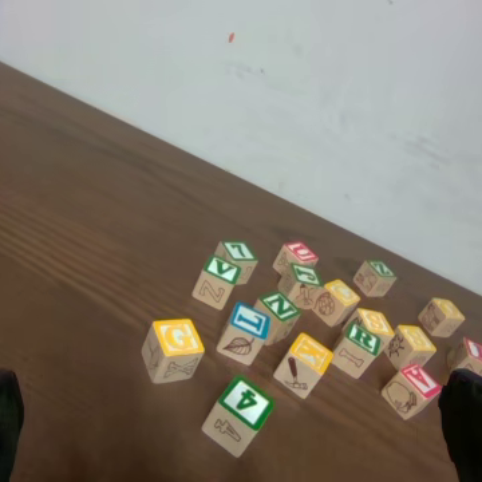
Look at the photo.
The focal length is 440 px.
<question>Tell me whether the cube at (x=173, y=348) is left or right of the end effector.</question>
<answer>left</answer>
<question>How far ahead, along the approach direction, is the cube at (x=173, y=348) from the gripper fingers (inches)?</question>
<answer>6.0</answer>
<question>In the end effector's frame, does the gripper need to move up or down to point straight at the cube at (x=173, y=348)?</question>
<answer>down</answer>
